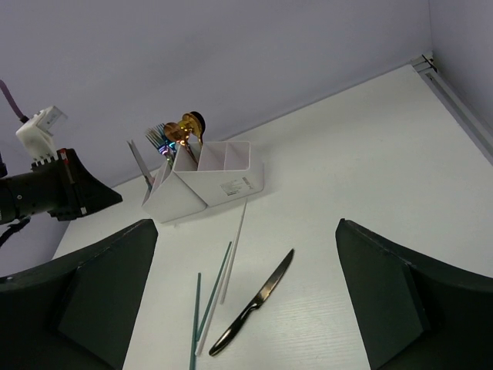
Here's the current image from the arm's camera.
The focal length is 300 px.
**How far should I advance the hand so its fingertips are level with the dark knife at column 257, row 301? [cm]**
9.8 cm ahead.

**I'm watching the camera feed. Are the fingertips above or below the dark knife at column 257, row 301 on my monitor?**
In the camera image, the fingertips are above the dark knife at column 257, row 301.

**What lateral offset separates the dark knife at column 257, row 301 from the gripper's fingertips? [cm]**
2.2 cm right or so.

